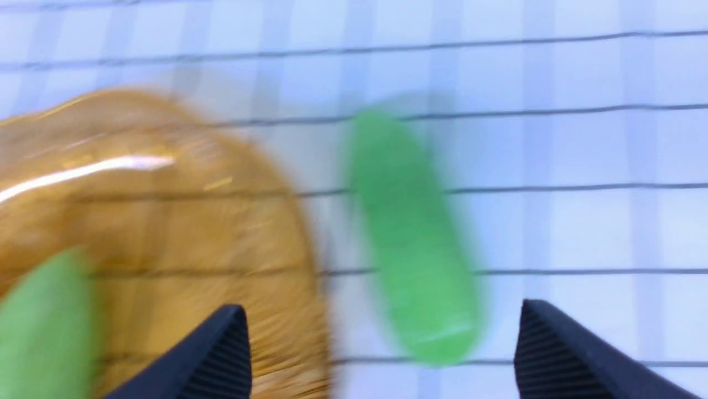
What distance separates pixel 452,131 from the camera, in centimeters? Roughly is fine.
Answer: Looks like 26 centimeters.
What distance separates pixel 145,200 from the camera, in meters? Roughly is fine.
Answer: Its depth is about 0.25 meters.
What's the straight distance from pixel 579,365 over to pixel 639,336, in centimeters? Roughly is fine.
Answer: approx 16 centimeters
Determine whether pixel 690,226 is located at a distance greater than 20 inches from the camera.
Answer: No
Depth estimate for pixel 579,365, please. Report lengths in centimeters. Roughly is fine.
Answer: 9 centimeters or so.
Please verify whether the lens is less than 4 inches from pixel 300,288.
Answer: No
